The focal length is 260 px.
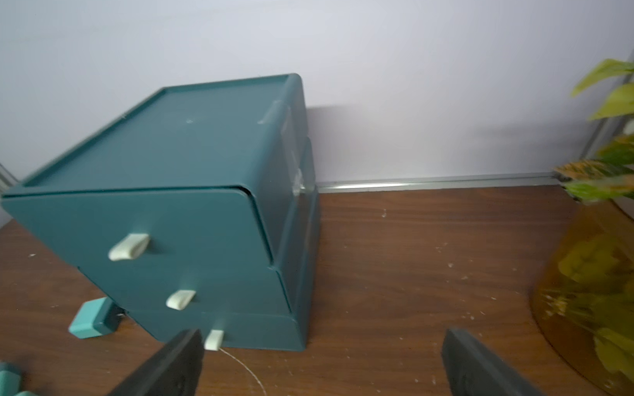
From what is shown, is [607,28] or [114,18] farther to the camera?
[114,18]

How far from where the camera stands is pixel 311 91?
1.391ft

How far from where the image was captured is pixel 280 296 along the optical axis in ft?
0.751

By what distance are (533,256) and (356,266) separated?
239 mm

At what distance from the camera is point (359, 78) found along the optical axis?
40.8 centimetres

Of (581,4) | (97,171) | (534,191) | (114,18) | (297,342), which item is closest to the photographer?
(97,171)

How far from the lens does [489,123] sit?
42.7cm

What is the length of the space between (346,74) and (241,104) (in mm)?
208

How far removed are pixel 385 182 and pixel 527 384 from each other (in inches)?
17.69

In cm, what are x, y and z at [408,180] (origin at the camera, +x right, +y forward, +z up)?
(17.3, 49.8, 3.0)

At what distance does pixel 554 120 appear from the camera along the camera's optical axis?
16.34 inches

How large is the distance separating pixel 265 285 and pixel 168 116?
0.624 feet

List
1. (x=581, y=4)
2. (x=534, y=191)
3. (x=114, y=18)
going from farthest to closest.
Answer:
(x=534, y=191) > (x=114, y=18) > (x=581, y=4)

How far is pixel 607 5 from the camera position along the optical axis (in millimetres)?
334

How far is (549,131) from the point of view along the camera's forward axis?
42.4 centimetres

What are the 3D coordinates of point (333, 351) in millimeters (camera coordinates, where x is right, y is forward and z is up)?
(18, 300, -164)

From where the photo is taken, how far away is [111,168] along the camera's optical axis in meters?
0.190

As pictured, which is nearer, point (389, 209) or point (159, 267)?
point (159, 267)

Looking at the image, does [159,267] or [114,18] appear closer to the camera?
[159,267]

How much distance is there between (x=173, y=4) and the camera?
0.377 meters

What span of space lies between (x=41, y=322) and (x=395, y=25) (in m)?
0.654

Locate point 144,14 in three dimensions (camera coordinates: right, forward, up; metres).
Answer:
(-0.263, 0.386, 0.260)

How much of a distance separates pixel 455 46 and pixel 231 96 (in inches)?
12.54
